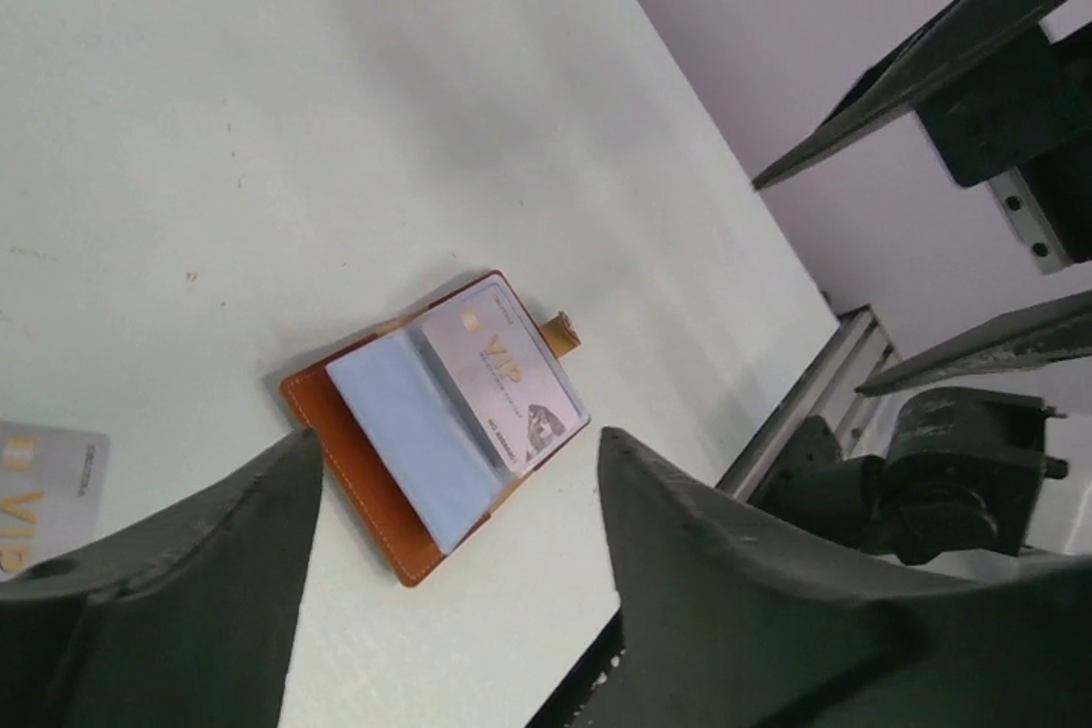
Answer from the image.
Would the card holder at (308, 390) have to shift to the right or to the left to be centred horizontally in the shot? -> right
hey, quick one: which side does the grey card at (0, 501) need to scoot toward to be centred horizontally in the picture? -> right
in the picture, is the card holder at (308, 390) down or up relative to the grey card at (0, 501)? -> up
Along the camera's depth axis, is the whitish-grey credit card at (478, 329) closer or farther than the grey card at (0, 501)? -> farther
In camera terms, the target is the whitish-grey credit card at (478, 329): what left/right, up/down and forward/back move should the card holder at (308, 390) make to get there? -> 7.4cm to the right / 2.9cm up / 5.3cm forward
